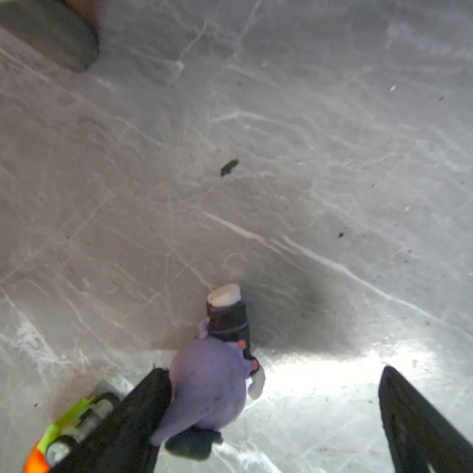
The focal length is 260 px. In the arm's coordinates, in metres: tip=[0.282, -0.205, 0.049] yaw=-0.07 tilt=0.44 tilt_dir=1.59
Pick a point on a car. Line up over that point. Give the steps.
Car: pixel (77, 418)
Where the gripper would land: (274, 339)
Error right in the image ≈ -0.090 m
Error up in the image ≈ -0.030 m
Image right, in the arm's axes = (cos(yaw), sin(yaw)) = (cos(-0.07), sin(-0.07)) = (0.998, -0.070)
Image up, in the arm's axes = (-sin(yaw), cos(yaw)) = (0.070, 0.998)
Move = error right · image right + error up · image up = -0.090 · (0.998, -0.070) + (-0.030) · (0.070, 0.998) = (-0.092, -0.024) m
New position = tip + move = (0.282, -0.205) + (-0.092, -0.024) = (0.190, -0.229) m
Distance to move = √((-0.092)² + (-0.024)²) = 0.095 m
Already lined up (within 0.02 m)? 0.095 ≥ 0.02, so no
